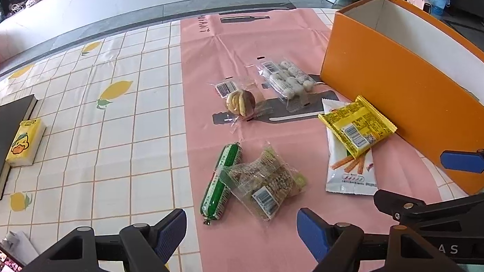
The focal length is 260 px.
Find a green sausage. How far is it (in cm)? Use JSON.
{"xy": [212, 207], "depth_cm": 23.8}
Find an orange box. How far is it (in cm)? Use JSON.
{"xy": [447, 97], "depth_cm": 22.2}
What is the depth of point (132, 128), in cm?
31.8
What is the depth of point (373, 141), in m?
0.278
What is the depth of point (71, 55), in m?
0.438
